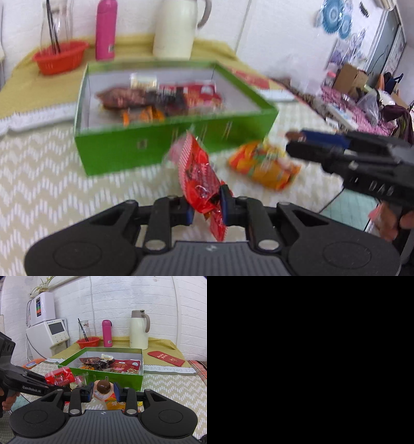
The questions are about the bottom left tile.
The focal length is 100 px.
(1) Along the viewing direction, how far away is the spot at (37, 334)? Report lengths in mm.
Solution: approx. 703 mm
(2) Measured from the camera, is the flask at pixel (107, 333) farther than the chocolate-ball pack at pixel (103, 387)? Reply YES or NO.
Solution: YES
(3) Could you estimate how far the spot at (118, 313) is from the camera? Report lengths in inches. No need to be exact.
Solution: approx. 26 in
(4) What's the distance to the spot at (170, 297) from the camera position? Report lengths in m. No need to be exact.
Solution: approx. 0.46 m
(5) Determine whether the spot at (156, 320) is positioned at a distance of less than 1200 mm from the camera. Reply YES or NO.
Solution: YES
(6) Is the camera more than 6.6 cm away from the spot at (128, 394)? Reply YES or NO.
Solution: YES
